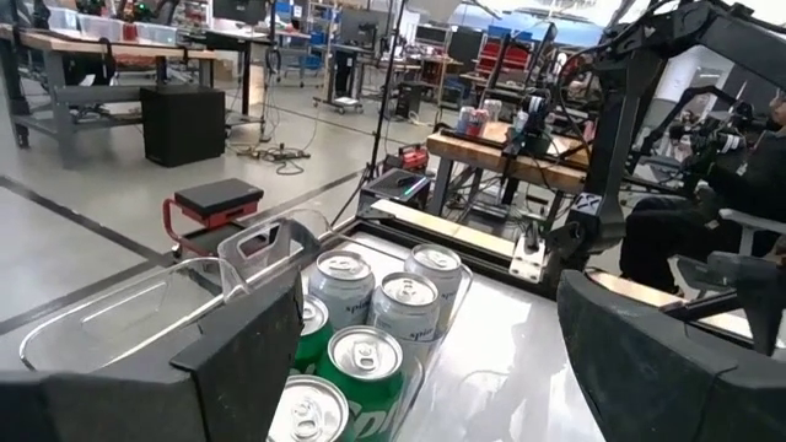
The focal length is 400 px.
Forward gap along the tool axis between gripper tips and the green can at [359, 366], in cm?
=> 12.5 centimetres more.
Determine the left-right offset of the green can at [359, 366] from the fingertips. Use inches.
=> I'd say 1.4 inches left.
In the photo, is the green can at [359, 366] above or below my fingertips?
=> The green can at [359, 366] appears below the fingertips in the photo.
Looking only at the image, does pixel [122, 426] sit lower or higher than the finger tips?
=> Pixel [122, 426] is lower in the image.
